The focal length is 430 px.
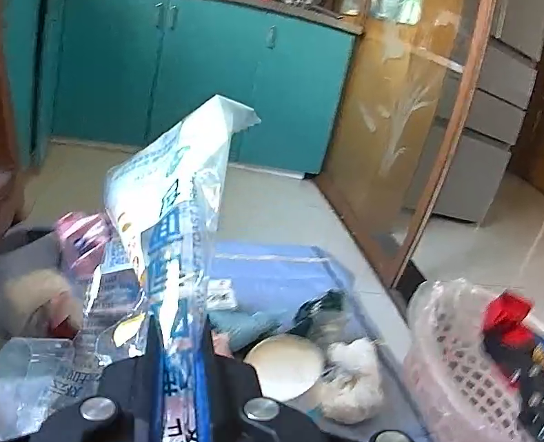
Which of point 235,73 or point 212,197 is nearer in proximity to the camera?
point 212,197

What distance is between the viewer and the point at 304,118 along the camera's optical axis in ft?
6.27

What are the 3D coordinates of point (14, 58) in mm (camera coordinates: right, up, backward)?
(-697, 469, -965)

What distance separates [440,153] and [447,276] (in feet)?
2.14

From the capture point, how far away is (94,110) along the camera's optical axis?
1.66 meters

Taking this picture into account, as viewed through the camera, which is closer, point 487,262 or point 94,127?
point 94,127

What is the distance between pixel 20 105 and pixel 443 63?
135.7 cm

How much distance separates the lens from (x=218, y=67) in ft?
5.60

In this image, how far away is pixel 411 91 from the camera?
1.42 meters

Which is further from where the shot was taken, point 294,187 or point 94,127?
point 294,187

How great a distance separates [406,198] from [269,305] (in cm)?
107.2

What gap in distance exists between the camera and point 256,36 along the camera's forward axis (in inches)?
66.23

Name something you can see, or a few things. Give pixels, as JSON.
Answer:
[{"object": "clear plastic bag", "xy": [173, 207]}]

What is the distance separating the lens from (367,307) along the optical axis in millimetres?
1305

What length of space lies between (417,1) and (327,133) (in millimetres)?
784

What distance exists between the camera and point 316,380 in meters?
0.26

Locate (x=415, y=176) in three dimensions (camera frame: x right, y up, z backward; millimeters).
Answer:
(485, 144, -1361)

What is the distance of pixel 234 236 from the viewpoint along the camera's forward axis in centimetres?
144.3
